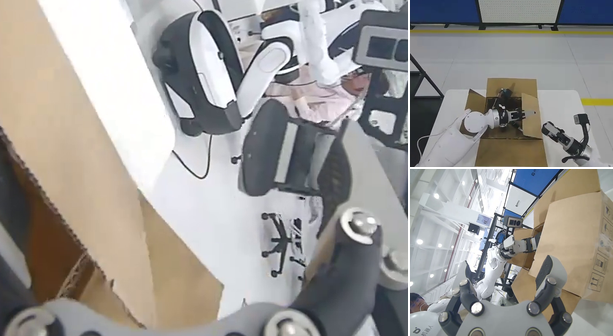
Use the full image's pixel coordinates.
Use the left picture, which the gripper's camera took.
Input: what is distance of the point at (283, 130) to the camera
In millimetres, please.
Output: Around 215 millimetres.
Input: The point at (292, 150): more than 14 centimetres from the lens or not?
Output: Yes.
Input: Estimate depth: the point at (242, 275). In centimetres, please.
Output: Around 283.6 centimetres.
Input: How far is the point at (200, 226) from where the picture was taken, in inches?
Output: Around 90.1 inches.
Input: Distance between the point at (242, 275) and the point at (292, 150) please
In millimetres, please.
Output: Around 2738 millimetres.
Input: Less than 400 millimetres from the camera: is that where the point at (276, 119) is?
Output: Yes.
